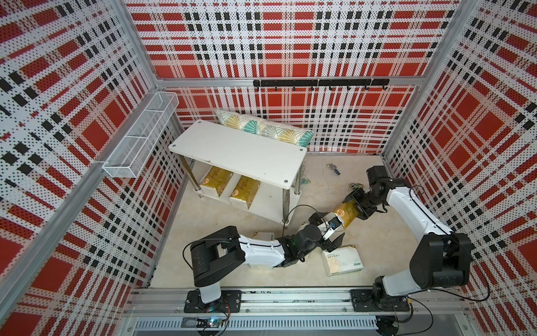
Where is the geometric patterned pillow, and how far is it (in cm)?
(298, 137), 78.3 cm
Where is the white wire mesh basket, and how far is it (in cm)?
(128, 158), 70.2 cm
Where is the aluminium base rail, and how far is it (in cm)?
(196, 312), 72.7 cm
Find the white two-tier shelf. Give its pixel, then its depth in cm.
(261, 175), 69.4 cm
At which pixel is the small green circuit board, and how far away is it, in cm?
(201, 322), 73.3 cm
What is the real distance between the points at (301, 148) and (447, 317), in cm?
81.7
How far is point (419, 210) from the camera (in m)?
0.514
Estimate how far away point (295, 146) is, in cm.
78.1
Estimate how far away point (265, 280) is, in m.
0.799
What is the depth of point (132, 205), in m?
0.784
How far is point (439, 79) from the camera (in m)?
0.864
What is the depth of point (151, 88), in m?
0.904
